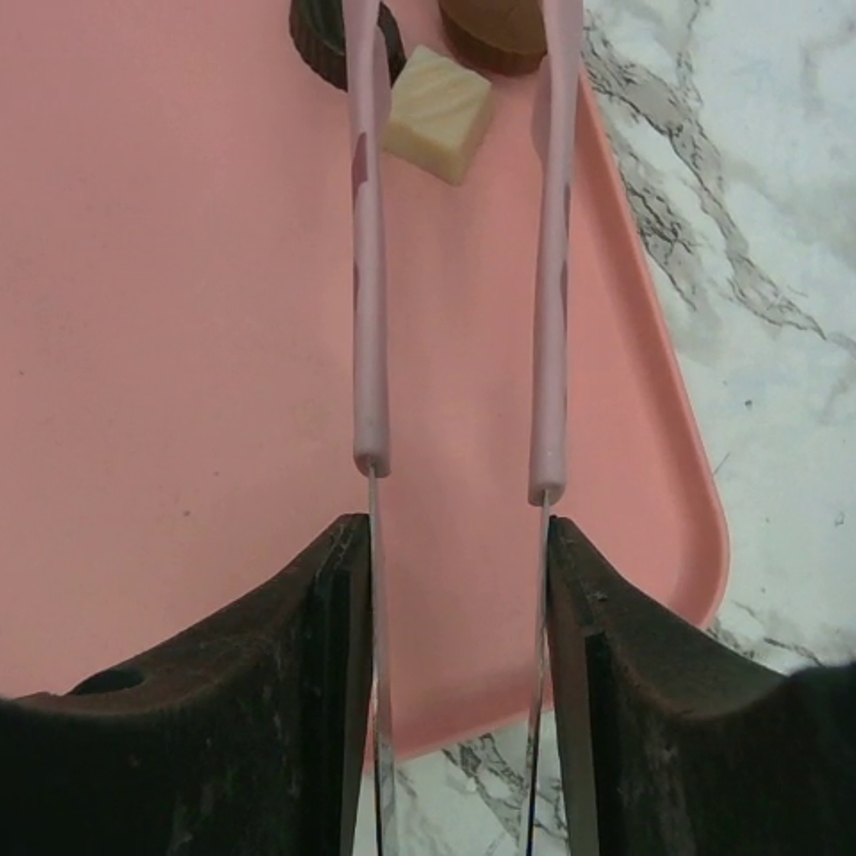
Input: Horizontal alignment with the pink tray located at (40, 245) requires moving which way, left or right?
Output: Left.
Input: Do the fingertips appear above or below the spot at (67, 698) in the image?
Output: Above.
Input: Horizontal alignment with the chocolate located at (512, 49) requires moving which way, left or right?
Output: Right.
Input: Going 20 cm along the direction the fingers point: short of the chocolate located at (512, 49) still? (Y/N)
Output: N
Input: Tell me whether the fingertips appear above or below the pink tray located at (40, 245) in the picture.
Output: Below.
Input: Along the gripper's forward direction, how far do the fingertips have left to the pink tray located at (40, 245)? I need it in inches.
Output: Approximately 3.4 in.
